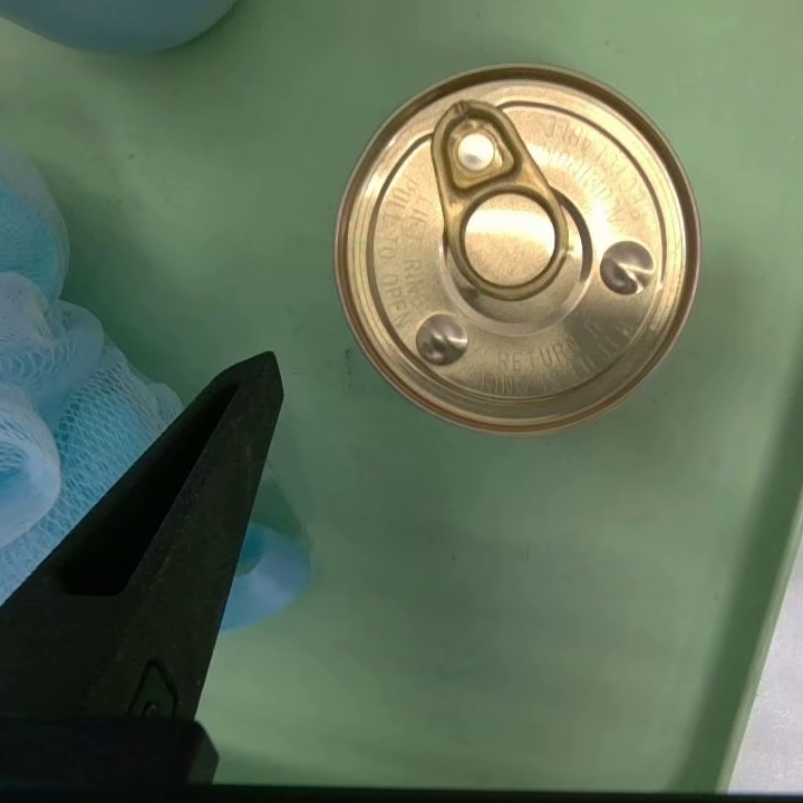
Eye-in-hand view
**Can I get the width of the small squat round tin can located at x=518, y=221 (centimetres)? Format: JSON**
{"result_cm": 6.7}

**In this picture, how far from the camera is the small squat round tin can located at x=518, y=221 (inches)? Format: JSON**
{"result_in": 5.2}

